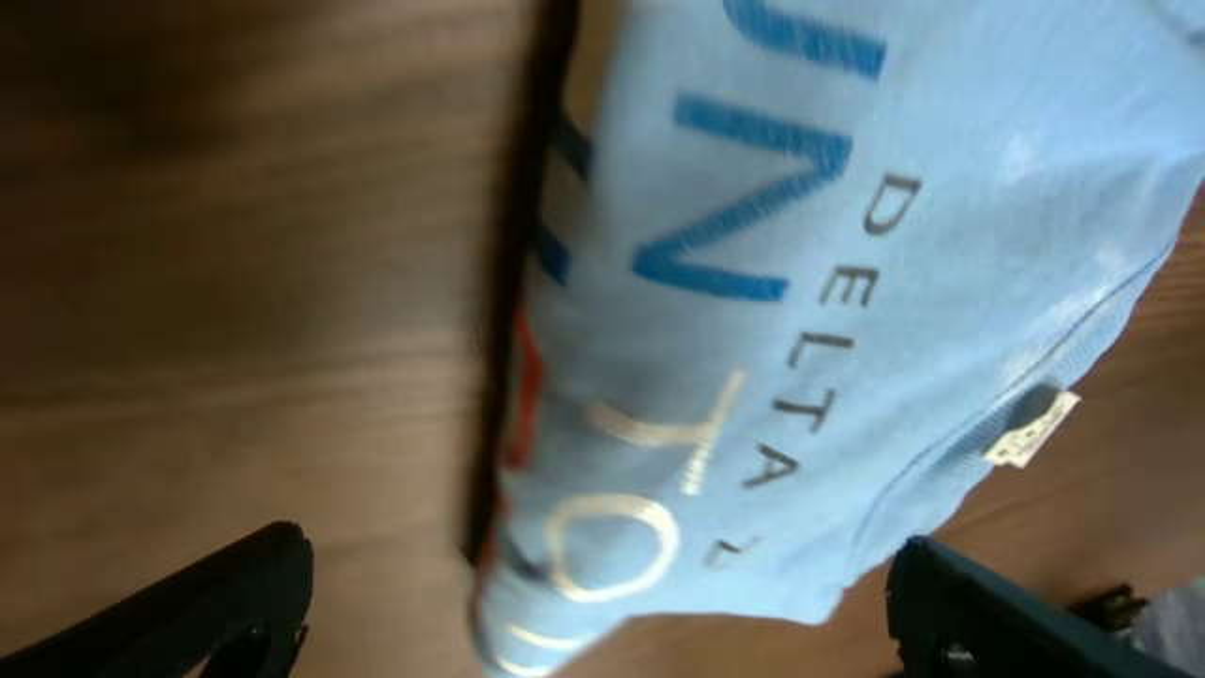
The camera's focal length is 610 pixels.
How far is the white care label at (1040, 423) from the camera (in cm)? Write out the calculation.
Actual size ≈ 2.7 cm
Edge pixels: (1001, 464), (1071, 393)
Size in pixels = √((1071 - 1001)² + (464 - 393)²) = 100 px
Depth = focal length × actual size / size in pixels = 610 × 2.7 / 100 = 16.5 cm
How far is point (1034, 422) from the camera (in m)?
0.17
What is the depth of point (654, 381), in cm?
12.0
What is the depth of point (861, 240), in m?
0.12
